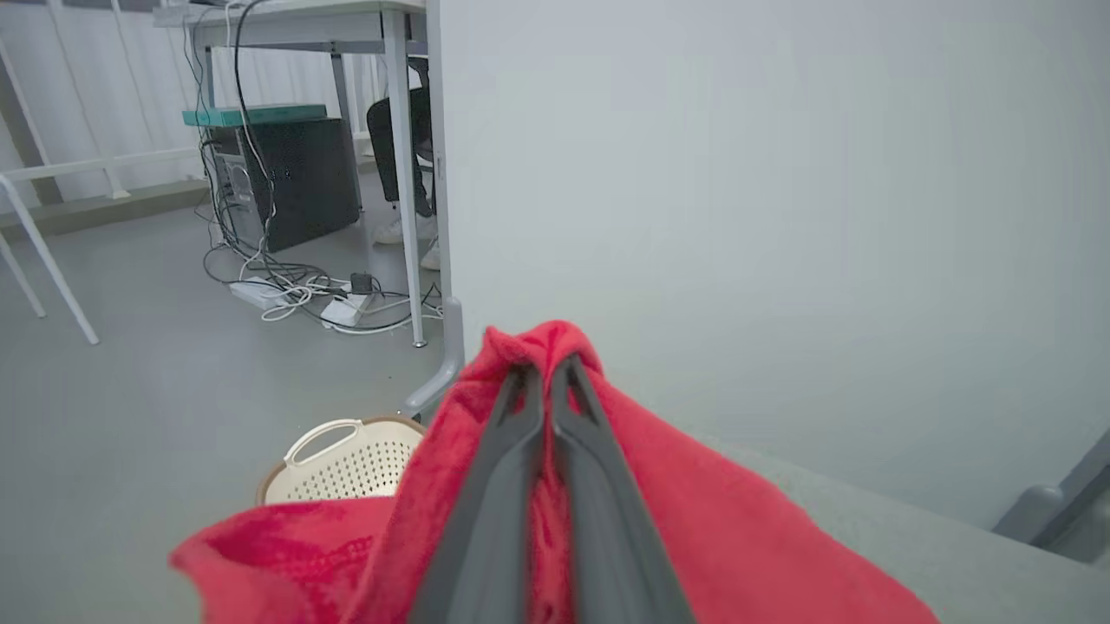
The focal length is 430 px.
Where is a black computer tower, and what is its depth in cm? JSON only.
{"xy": [306, 150], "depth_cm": 165.1}
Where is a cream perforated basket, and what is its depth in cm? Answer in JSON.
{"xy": [352, 471], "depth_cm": 68.2}
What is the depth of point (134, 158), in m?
2.005
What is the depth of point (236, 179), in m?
1.498
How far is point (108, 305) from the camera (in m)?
1.292
